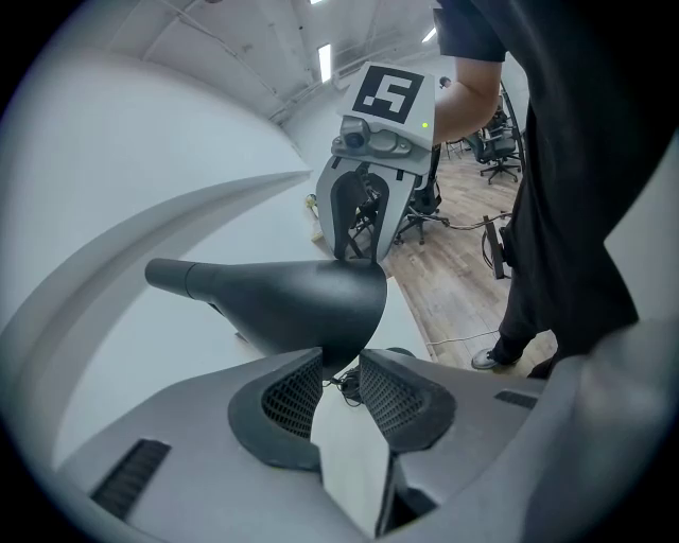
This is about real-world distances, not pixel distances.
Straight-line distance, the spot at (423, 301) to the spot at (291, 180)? 2.32 m
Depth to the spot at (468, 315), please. 0.93 m
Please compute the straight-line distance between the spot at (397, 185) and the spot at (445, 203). 2.43 m
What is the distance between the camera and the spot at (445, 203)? 1.91 m
